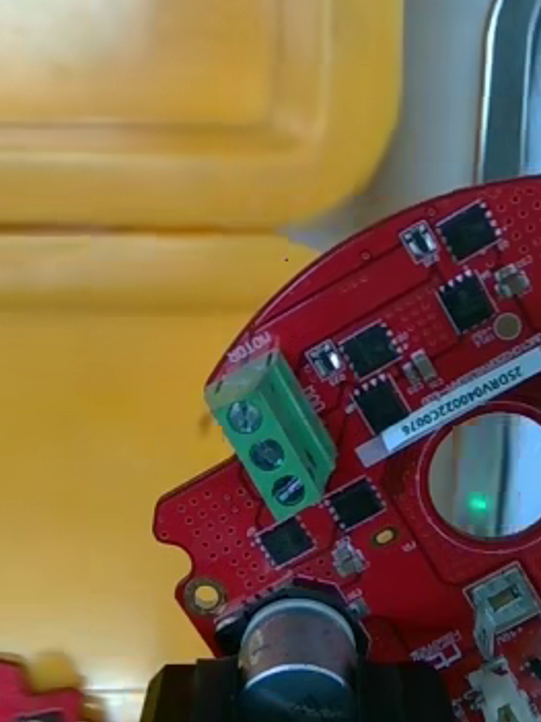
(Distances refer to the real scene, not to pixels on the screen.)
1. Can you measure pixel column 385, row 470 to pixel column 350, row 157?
0.070 m.
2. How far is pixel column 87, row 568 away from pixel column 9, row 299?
0.116 m.
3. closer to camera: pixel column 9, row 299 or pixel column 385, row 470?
Pixel column 385, row 470.
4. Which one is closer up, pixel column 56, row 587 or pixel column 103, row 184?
Pixel column 103, row 184.
